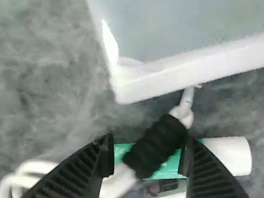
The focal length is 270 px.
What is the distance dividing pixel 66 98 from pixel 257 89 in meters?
0.102

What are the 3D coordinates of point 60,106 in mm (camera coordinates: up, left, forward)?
(-4, 40, 150)

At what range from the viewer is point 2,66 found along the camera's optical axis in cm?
14.8

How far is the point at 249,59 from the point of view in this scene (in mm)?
129

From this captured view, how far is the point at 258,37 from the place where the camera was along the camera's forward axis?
0.424 feet

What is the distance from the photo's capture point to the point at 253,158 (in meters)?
0.150

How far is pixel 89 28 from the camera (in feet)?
0.449

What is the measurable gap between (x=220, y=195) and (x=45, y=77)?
0.104m

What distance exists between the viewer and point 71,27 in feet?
0.453

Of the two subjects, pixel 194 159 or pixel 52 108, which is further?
pixel 52 108

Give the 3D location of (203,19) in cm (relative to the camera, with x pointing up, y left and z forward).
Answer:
(3.8, -3.5, 13.0)

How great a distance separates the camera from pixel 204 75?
133 millimetres

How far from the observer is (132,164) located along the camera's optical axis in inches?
5.36

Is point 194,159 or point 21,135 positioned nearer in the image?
point 194,159

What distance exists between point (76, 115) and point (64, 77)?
22 mm

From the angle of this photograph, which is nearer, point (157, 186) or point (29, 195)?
point (29, 195)

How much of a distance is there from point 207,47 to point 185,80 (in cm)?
1.9

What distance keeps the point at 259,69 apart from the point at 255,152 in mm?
46

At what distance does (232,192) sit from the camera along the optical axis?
0.094 m

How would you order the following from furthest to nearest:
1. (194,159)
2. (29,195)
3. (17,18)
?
(17,18) > (194,159) > (29,195)

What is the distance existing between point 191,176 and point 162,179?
50 millimetres

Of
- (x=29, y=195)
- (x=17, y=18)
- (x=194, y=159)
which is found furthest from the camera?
(x=17, y=18)

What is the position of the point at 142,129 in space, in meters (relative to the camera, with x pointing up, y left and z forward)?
(-0.017, -0.006, 0.150)
